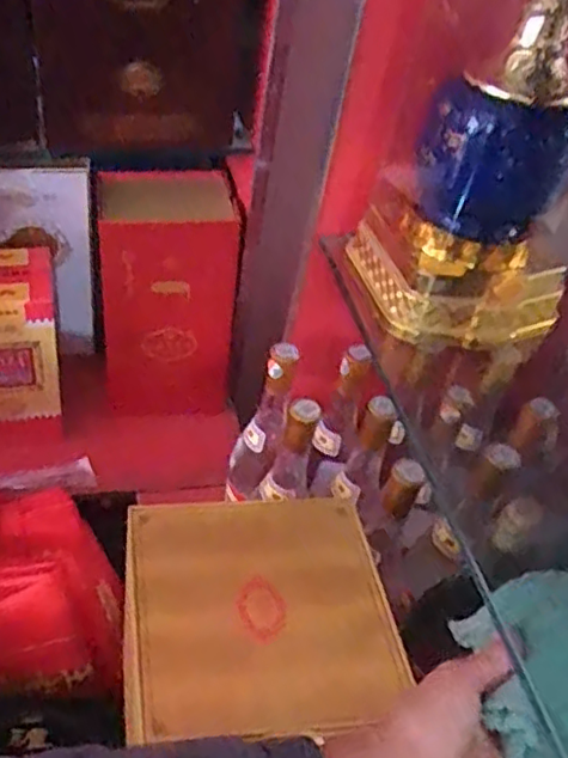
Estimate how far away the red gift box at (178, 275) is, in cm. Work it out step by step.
Edge pixels: (167, 170), (175, 414)
Physical span ≈ 31.7 cm
Span in pixels = √((175 - 167)² + (414 - 170)²) = 244 px
Focal length ≈ 740 px
Depth = focal length · physical span / span in pixels = 740 · 31.7 / 244 = 96.1 cm
